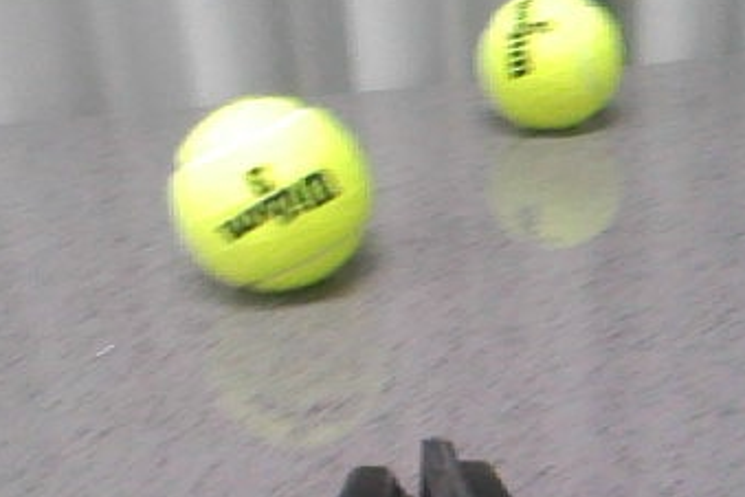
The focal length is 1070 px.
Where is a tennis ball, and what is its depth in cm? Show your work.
Location: (269, 183)
Opposite edges: (170, 194), (370, 194)
Size in pixels = 370 − 170 = 200 px
Real size ≈ 6.8 cm
Depth = focal length × real size ÷ size in pixels = 1070 × 6.8 ÷ 200 = 36.4 cm
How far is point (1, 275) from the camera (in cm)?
42.6
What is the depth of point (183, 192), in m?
0.364
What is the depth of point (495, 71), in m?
0.526
